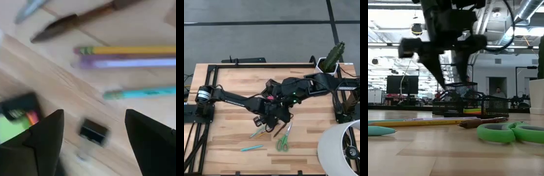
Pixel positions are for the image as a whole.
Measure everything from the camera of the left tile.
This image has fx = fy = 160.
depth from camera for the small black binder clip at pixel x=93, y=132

7.0 inches

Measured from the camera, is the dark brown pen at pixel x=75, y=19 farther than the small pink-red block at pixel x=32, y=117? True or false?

false

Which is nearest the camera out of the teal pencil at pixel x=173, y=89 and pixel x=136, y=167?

the teal pencil at pixel x=173, y=89

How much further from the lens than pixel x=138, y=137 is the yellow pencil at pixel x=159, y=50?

2.3 inches

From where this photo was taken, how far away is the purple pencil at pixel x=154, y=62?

5.9 inches

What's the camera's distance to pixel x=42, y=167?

2.5 inches

